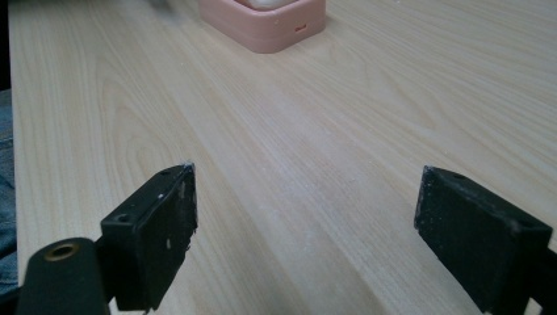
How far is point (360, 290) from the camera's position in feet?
0.409

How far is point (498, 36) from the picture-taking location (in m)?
0.253

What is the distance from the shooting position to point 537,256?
0.206 feet

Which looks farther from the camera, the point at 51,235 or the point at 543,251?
the point at 51,235

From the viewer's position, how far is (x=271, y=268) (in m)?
0.133

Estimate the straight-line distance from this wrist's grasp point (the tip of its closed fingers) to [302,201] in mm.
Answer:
46

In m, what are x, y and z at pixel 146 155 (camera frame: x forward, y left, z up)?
(0.181, 0.083, 0.001)

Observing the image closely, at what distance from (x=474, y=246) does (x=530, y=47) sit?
0.845ft

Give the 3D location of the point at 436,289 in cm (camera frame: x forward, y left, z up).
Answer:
(12.4, -6.9, -5.8)

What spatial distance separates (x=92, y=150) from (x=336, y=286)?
0.171 meters

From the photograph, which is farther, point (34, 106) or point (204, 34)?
point (204, 34)

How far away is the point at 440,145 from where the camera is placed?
0.176m

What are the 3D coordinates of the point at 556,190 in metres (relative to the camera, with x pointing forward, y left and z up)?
(0.152, -0.149, -0.018)

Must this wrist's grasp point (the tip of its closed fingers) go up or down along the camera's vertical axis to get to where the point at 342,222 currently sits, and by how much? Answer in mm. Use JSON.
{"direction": "down", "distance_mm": 27}

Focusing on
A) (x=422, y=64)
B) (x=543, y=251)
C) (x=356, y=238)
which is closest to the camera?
(x=543, y=251)

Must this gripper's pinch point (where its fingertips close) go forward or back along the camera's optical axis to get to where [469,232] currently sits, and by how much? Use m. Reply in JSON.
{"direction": "back", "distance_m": 0.037}

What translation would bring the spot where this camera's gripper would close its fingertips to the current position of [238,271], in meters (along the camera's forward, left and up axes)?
(0.020, 0.027, -0.047)

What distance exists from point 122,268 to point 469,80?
0.250 metres

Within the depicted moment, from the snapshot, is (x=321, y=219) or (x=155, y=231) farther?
(x=321, y=219)

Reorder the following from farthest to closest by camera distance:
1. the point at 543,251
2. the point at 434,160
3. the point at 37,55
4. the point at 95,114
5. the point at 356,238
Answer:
the point at 37,55
the point at 95,114
the point at 434,160
the point at 356,238
the point at 543,251

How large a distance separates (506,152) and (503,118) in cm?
3.2

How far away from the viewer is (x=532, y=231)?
6.2 centimetres

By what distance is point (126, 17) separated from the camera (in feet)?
1.013

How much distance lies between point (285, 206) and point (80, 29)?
0.301 meters

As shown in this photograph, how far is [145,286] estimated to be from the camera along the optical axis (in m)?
0.064

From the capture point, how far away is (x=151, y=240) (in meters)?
0.066

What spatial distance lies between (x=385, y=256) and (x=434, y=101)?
4.91 inches
